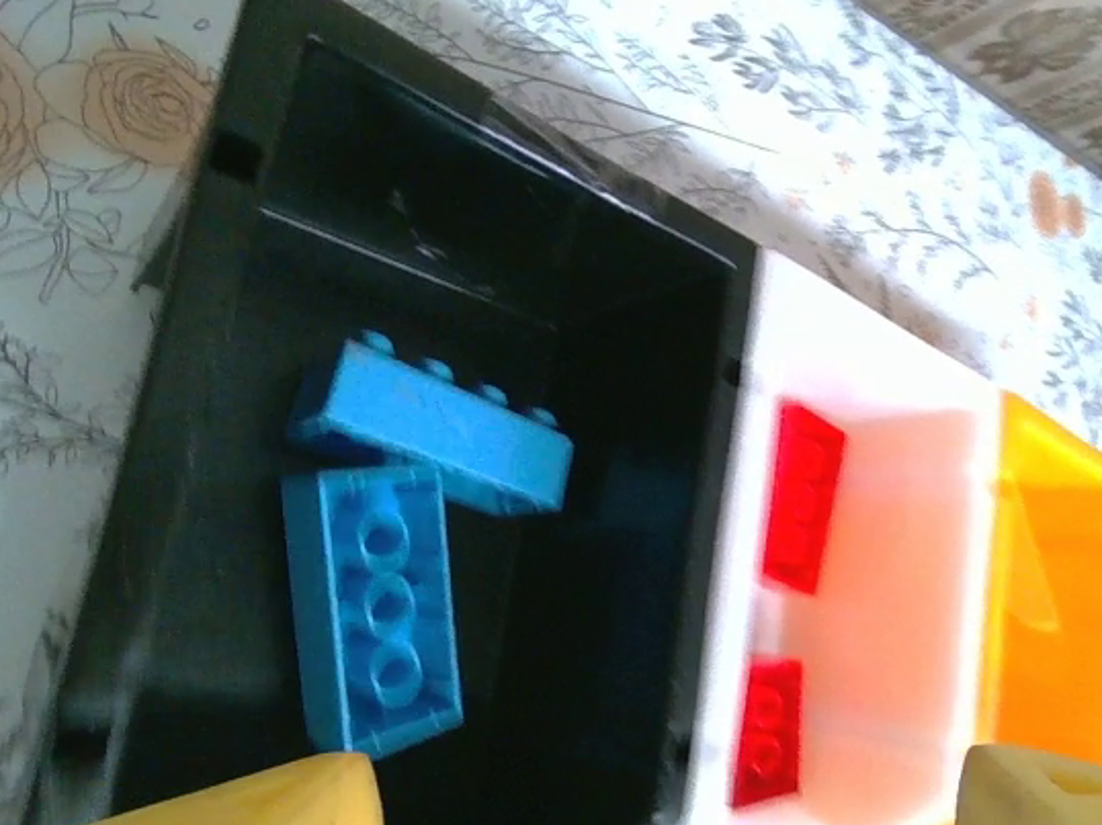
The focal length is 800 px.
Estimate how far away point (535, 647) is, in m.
0.221
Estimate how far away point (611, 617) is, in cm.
19.8
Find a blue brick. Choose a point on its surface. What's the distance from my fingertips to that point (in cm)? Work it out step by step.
Where the fingertips would meet: at (669, 784), depth ~ 9.4 cm
Blue brick: at (367, 531), depth ~ 18.6 cm
Ahead = object depth - fingertip depth = 18.6 - 9.4 = 9.2 cm
Right of the fingertips ~ -6.9 cm
Down from the fingertips ~ -2.5 cm
Distance = sqrt(ahead**2 + right**2 + down**2) = sqrt(9.2**2 + (-6.9)**2 + (-2.5)**2) = 11.8 cm
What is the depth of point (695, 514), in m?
0.184
